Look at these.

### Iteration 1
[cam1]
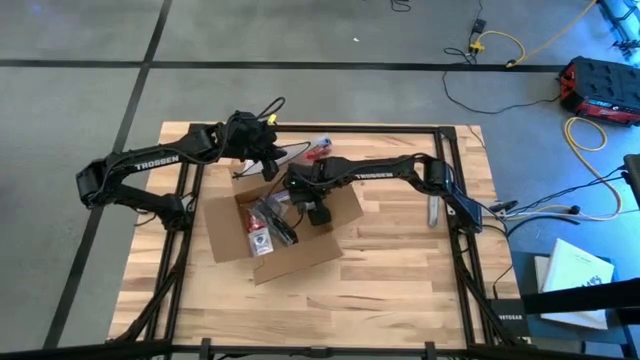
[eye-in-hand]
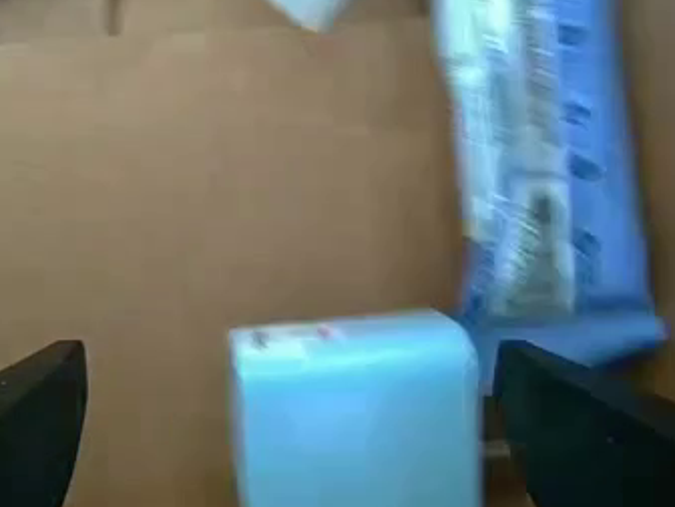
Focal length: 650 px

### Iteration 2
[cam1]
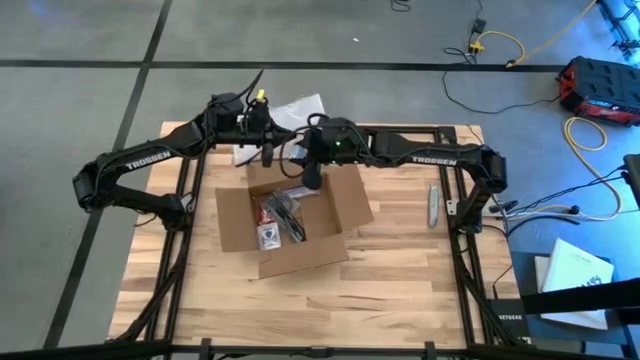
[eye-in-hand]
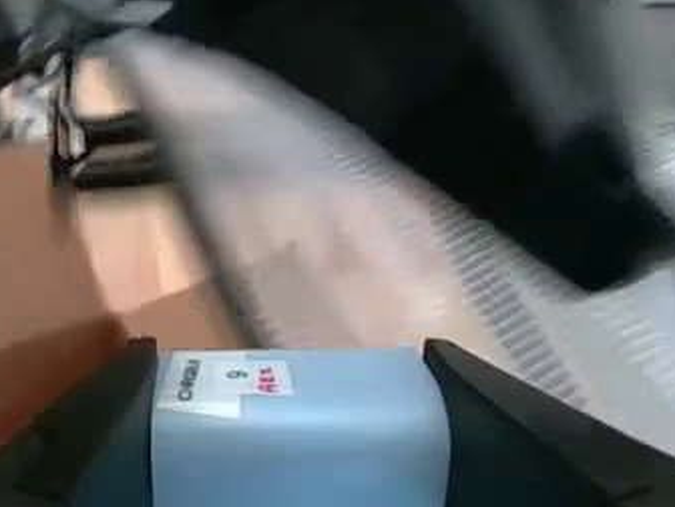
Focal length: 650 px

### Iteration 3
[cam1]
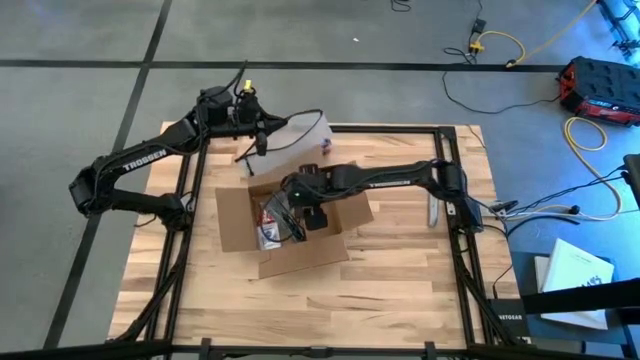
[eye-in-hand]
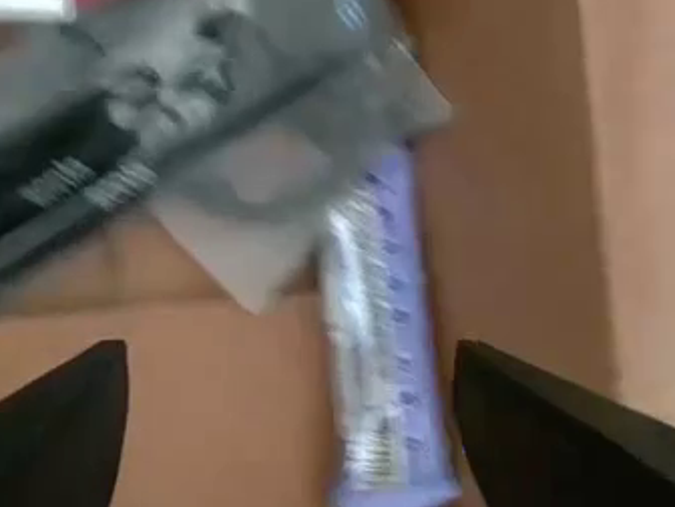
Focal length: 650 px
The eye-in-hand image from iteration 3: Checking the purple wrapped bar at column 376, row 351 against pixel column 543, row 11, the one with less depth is pixel column 543, row 11.
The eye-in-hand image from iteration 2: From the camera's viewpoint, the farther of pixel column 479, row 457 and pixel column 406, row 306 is pixel column 406, row 306.
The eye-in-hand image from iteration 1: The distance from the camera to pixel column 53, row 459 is 8.5 cm.
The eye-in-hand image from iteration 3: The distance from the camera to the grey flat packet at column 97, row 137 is 18.7 cm.
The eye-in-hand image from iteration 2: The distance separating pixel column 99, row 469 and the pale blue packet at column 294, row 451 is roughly 3.1 cm.
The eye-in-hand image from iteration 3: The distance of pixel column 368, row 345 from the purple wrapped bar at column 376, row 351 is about 0.3 cm.
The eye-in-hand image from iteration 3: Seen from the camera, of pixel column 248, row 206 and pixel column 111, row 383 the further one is pixel column 248, row 206.
